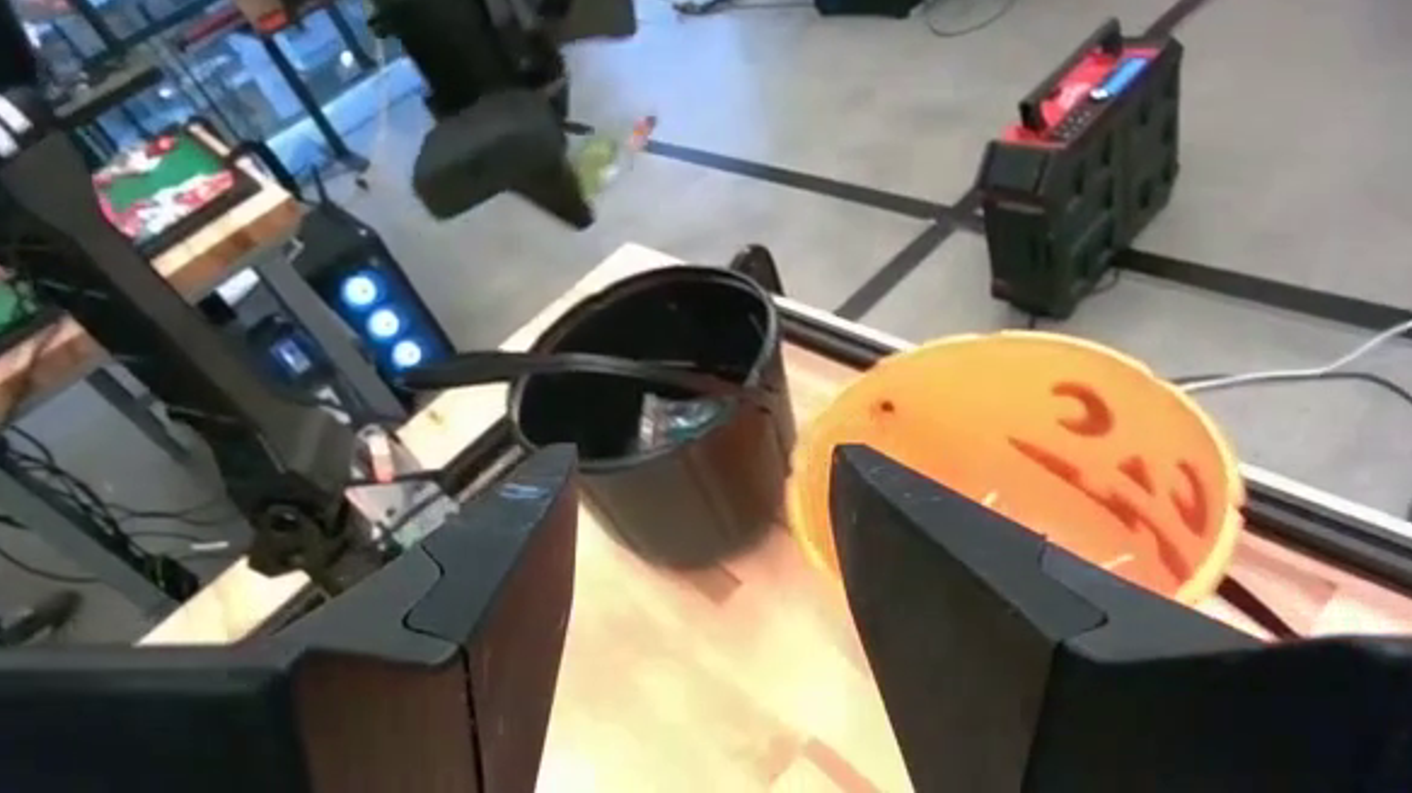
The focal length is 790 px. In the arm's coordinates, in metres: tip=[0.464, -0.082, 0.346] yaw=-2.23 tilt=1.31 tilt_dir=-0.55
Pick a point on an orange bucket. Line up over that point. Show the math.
Orange bucket: pixel (1036, 419)
Spot straight below the gripper: below the picture
Offset right in the picture ≈ 0.105 m
Offset up in the picture ≈ 0.237 m
Picture right, in the arm's axes = (cos(yaw), sin(yaw)) = (cos(-2.23), sin(-2.23)) = (-0.612, -0.790)
Picture up, in the arm's axes = (-sin(yaw), cos(yaw)) = (0.790, -0.612)
Move = offset right × picture right + offset up × picture up = 0.105 × (-0.612, -0.790) + 0.237 × (0.790, -0.612) = (0.123, -0.228) m
New position = tip + move = (0.464, -0.082) + (0.123, -0.228) = (0.587, -0.310) m
Length of the move = √(0.123² + (-0.228)²) = 0.259 m
Lined up to begin with (within 0.02 m)? 0.259 ≥ 0.02, so no
